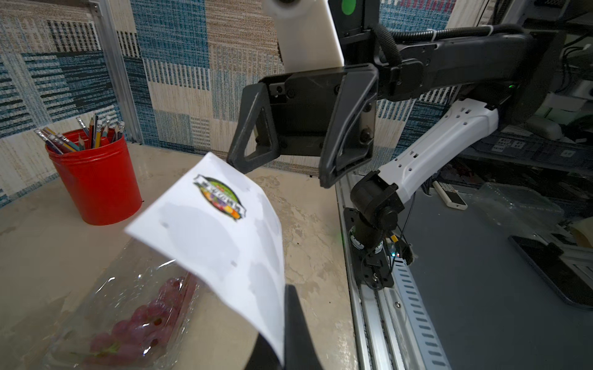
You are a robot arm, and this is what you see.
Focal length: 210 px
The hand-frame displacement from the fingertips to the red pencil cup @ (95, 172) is 335 mm left, 68 mm down and 269 mm forward.
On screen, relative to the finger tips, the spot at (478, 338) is lower.
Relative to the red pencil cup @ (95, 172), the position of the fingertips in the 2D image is lower.
